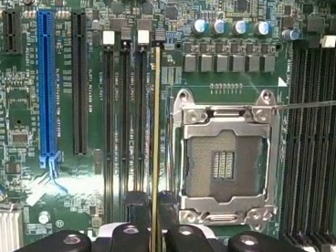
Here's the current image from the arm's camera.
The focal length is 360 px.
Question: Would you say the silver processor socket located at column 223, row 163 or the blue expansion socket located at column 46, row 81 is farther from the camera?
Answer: The silver processor socket

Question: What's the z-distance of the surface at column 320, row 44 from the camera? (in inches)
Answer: 9.2 in

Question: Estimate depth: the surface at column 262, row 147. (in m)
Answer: 0.257 m

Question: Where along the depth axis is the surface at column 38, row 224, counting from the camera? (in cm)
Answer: 24.5 cm

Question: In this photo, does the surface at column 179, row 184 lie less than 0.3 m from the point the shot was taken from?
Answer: Yep

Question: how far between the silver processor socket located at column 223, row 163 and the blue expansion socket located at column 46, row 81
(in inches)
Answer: 5.2 in

